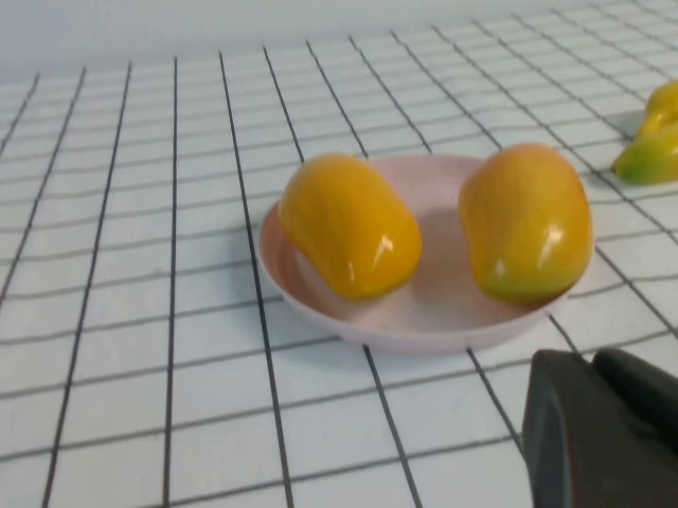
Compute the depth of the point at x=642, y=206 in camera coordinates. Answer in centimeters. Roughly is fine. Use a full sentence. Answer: From the viewpoint of this photo, the point at x=642, y=206 is 40 centimeters away.
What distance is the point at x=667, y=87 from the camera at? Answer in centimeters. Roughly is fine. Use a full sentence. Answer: Relative to the camera, the point at x=667, y=87 sits at a depth of 47 centimeters.
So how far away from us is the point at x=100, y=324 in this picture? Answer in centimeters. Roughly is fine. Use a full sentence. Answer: In this image, the depth of the point at x=100, y=324 is roughly 35 centimeters.
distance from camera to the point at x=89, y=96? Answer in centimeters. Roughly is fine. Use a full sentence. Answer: In this image, the depth of the point at x=89, y=96 is roughly 63 centimeters.
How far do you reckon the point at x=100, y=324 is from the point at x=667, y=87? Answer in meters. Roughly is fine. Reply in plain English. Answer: Straight-line distance, the point at x=100, y=324 to the point at x=667, y=87: 0.42 meters.
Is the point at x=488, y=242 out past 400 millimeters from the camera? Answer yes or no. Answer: No.
